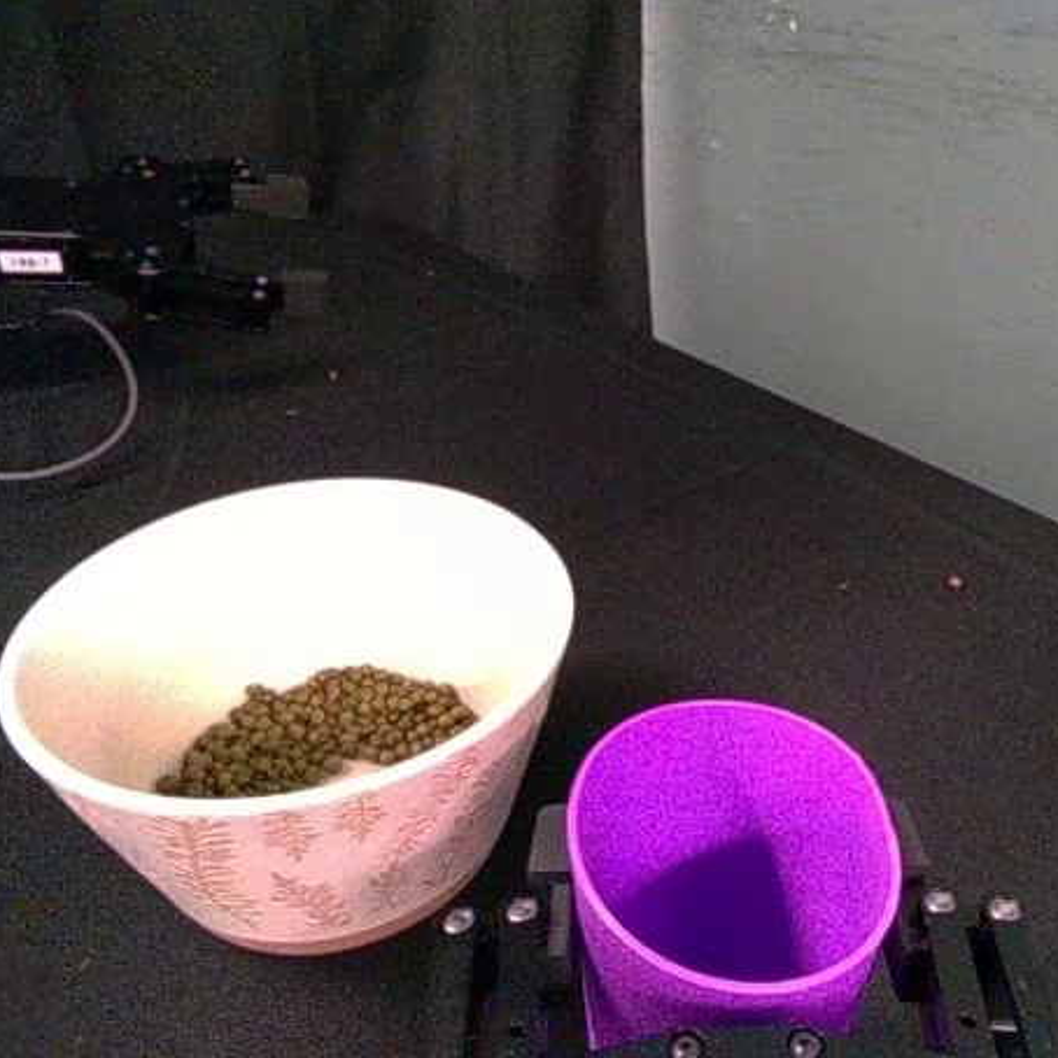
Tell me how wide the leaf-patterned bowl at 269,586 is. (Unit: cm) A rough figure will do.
13 centimetres
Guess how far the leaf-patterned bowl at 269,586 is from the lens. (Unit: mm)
279 millimetres
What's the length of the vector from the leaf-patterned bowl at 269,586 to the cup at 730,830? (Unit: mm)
181 millimetres
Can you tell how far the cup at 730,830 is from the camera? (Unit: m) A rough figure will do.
0.16 metres
